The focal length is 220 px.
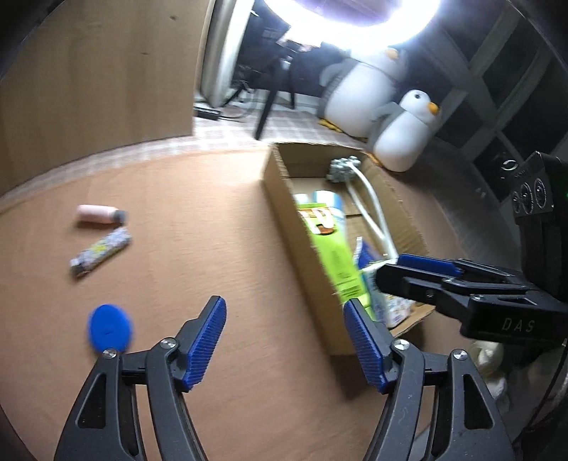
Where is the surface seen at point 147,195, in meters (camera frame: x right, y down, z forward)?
(-0.177, -0.060, 0.237)

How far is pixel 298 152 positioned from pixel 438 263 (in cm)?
22.5

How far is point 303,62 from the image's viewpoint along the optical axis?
0.40 meters

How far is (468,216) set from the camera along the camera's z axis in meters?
0.55

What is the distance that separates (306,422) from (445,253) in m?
0.42

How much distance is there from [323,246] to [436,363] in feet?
0.57

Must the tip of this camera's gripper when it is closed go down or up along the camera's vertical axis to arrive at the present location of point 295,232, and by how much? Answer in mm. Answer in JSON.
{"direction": "up", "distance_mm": 45}

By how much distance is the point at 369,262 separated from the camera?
0.849ft

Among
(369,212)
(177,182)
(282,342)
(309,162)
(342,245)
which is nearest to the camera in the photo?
(282,342)

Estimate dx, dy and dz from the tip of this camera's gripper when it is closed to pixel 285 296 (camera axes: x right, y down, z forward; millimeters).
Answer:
(0, 25, 105)

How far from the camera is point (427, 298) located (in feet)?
0.35

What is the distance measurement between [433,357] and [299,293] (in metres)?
0.18

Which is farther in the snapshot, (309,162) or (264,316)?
(309,162)

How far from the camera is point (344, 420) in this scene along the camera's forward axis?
0.18m

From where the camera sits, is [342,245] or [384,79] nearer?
[342,245]

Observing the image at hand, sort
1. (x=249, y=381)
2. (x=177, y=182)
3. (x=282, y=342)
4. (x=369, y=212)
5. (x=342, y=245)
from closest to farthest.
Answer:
1. (x=249, y=381)
2. (x=282, y=342)
3. (x=342, y=245)
4. (x=177, y=182)
5. (x=369, y=212)

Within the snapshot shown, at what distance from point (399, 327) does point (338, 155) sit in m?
0.26

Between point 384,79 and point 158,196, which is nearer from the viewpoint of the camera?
point 158,196

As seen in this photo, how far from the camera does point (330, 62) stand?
0.38 metres

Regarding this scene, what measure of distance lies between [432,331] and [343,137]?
447 millimetres

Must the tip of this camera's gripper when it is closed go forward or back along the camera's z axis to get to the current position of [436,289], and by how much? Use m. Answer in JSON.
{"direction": "back", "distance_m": 0.030}

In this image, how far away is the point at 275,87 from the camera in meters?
0.31

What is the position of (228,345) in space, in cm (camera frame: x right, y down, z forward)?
(-5.5, 10.1, 19.1)

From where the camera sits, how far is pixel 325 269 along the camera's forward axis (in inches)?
7.54

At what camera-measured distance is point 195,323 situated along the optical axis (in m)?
0.09

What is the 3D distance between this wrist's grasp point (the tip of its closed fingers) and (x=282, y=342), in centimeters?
10.4

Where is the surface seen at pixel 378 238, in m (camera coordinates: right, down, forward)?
(0.147, -0.006, 0.320)
